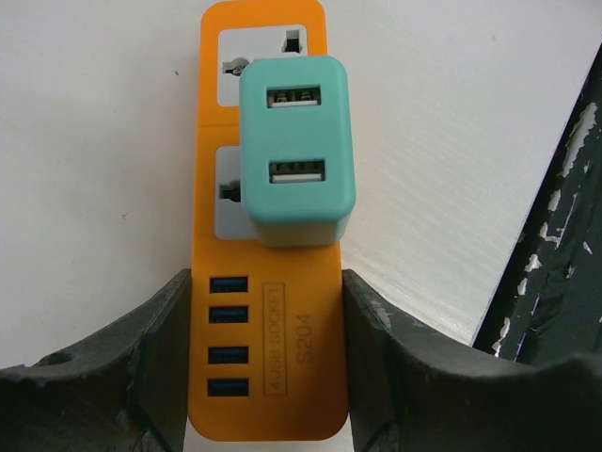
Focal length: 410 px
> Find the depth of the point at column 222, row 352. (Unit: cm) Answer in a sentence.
The point at column 222, row 352 sits 12.2 centimeters from the camera.
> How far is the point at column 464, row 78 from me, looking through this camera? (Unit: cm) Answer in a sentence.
The distance from the camera to the point at column 464, row 78 is 20.7 centimeters.
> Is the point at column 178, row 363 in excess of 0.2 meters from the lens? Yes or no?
no
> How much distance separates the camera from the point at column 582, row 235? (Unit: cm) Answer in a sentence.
From the lens, the point at column 582, row 235 is about 19.4 centimeters away.
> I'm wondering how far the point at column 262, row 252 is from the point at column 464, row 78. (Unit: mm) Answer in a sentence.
Taking depth into account, the point at column 464, row 78 and the point at column 262, row 252 are 146 millimeters apart.
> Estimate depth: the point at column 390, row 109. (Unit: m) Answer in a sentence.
The point at column 390, row 109 is at a depth of 0.195 meters.
